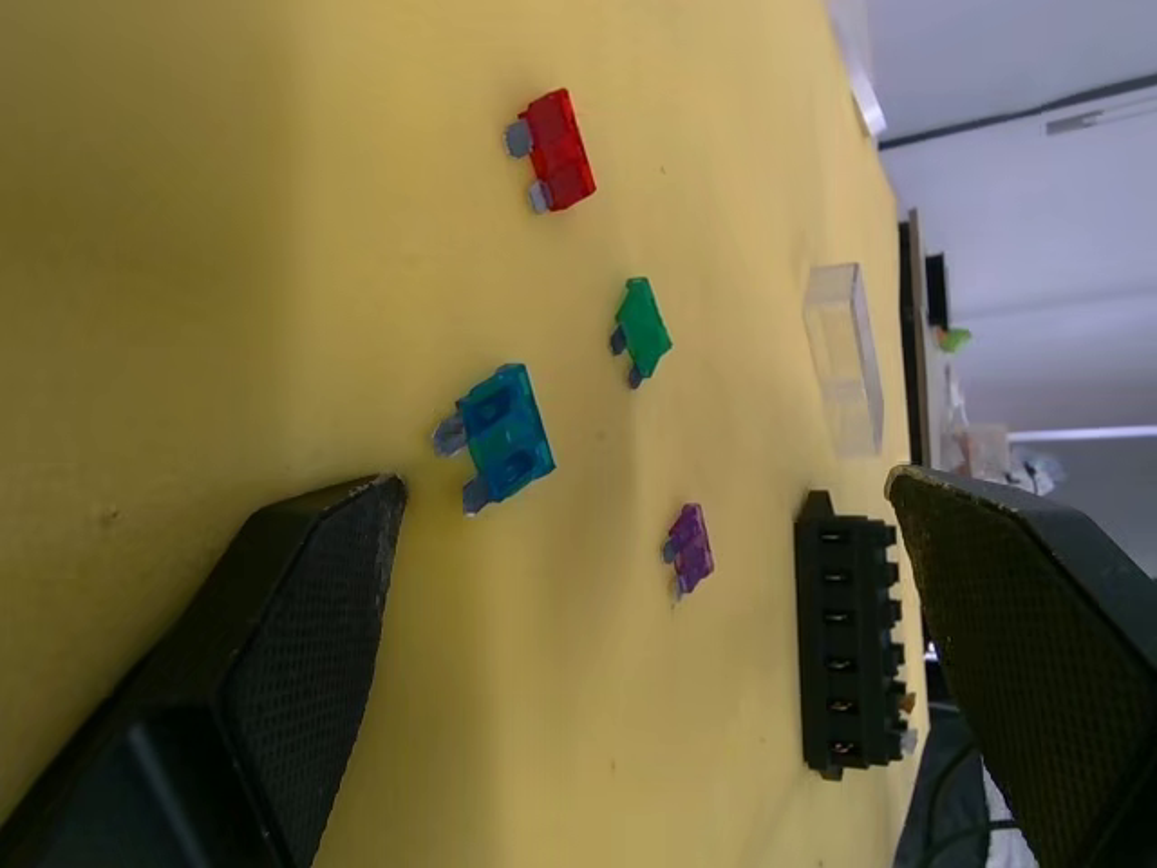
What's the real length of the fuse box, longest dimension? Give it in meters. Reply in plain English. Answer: The span of the fuse box along its longest direction is 0.092 m.
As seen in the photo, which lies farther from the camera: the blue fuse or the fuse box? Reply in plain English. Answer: Looking at the blue fuse and the fuse box, the one further back is the fuse box.
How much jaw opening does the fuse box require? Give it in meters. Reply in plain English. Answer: A grasp on the fuse box requires a jaw opening of about 0.034 m.
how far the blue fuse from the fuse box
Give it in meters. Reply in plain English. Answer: Taking depth into account, the blue fuse and the fuse box are 0.204 m apart.
